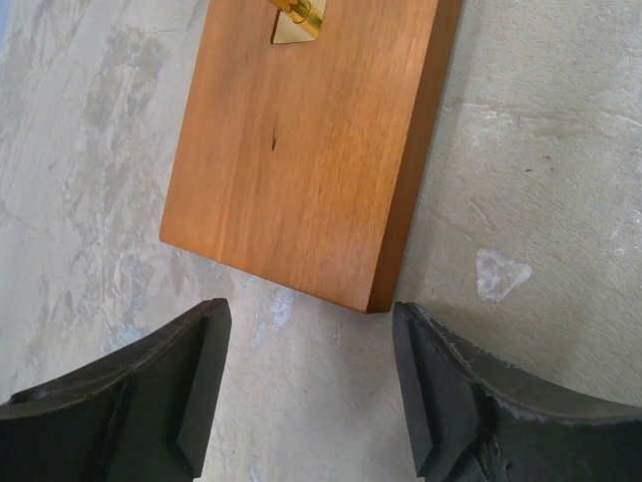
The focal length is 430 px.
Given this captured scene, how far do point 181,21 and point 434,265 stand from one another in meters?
0.211

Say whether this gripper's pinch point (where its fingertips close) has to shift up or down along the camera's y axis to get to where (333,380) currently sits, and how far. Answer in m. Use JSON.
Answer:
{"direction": "down", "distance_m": 0.030}

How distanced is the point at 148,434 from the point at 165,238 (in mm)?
135

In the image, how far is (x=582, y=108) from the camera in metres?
0.129

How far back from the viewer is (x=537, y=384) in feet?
0.261

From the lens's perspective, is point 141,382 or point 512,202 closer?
point 141,382

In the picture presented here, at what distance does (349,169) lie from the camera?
150mm

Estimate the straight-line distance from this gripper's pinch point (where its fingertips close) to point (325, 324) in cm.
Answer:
2.8

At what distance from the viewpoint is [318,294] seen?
0.502 ft

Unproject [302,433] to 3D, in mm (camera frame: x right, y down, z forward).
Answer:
(-7, 78, 176)

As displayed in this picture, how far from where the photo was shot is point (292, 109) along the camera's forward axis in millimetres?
168

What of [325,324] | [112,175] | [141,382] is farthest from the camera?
[112,175]

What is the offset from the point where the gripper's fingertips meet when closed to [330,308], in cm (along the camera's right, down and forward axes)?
(0.7, 0.2, 2.6)

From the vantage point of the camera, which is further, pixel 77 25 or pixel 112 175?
pixel 77 25

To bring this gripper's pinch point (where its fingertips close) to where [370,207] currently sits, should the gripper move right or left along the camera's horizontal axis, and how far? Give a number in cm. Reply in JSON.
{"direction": "right", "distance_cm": 2.0}

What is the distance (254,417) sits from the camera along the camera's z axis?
192mm

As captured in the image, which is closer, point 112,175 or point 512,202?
point 512,202

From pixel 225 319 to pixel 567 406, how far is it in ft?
0.358

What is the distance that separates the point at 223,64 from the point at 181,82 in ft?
0.212

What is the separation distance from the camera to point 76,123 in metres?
0.320

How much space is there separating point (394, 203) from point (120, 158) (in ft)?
0.677

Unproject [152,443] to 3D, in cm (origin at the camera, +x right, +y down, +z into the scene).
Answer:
(-3.4, 4.1, 8.8)

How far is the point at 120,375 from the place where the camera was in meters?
0.085

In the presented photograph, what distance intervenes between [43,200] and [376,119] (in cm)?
30.3

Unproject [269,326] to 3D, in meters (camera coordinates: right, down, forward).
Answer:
(-0.023, 0.038, 0.192)

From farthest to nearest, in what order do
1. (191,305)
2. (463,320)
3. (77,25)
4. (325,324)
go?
(77,25)
(191,305)
(325,324)
(463,320)

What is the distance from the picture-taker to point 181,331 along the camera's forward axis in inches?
4.39
